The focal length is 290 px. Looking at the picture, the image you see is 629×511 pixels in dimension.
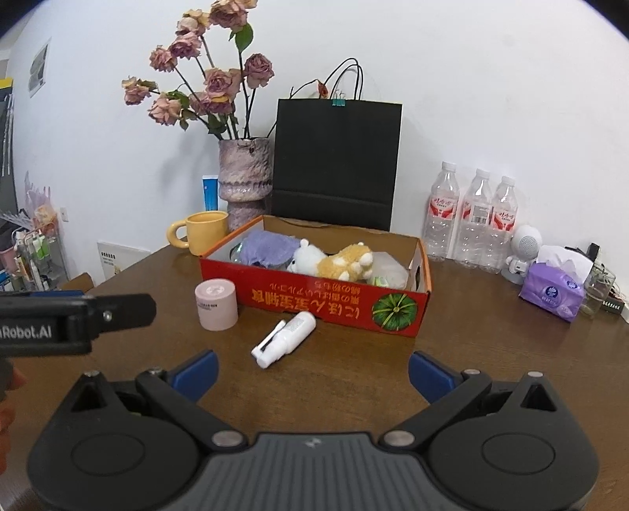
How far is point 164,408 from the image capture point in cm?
6.4

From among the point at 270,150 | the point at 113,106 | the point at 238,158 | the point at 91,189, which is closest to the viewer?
the point at 238,158

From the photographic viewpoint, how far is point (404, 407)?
0.277m

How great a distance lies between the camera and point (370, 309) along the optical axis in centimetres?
37.8

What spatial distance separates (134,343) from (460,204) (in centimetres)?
67.8

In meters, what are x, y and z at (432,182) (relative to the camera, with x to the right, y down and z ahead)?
(0.271, -0.232, 0.608)

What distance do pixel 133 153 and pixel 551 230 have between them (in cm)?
131.7

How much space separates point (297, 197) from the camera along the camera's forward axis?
595mm

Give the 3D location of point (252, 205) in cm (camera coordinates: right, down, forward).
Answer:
(-14.8, -18.6, 67.0)

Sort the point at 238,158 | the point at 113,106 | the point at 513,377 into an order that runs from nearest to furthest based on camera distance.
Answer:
the point at 513,377 < the point at 238,158 < the point at 113,106

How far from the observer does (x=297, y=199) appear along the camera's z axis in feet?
1.958

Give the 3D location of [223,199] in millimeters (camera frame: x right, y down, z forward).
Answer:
(-217, -202, 654)

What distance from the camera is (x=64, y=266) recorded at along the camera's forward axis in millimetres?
1352

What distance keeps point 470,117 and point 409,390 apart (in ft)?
1.912

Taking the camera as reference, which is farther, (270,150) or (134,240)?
(134,240)

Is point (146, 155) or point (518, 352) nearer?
point (518, 352)

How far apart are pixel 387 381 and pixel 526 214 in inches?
22.11

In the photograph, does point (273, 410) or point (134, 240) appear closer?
point (273, 410)

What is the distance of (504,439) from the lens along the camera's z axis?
0.156 feet

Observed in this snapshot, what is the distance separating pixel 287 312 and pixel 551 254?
0.542 meters

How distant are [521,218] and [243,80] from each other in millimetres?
691

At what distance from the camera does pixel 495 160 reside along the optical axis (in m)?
0.526

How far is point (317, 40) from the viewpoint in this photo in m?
0.519
